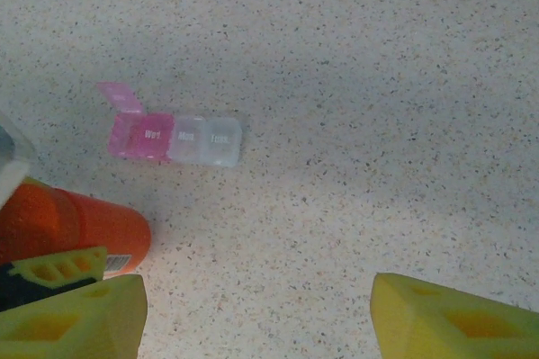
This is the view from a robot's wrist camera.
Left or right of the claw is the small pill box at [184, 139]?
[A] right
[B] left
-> B
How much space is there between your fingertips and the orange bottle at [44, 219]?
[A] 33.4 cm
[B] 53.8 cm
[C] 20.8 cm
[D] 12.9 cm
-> D
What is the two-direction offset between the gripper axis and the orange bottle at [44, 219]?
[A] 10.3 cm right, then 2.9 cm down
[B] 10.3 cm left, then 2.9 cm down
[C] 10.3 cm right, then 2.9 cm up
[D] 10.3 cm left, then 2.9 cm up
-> B
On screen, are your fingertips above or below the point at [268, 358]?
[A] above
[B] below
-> A
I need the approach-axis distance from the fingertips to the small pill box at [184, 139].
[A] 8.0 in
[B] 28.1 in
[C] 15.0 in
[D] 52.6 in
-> A
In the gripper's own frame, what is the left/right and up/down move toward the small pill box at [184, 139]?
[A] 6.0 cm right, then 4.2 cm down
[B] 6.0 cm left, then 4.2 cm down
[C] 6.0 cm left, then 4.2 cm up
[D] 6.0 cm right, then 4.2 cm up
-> B
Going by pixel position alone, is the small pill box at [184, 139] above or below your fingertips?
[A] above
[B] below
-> A
